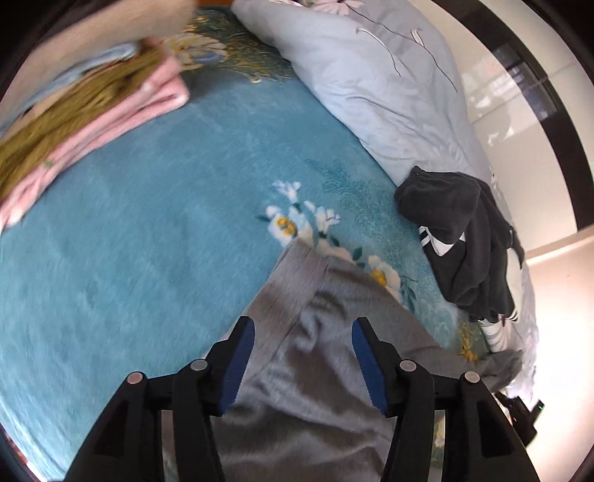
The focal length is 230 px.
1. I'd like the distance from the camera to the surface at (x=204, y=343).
The surface at (x=204, y=343) sits about 17.4 cm away.
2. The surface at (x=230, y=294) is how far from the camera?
Around 19.7 cm.
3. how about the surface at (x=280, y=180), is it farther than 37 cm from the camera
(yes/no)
no
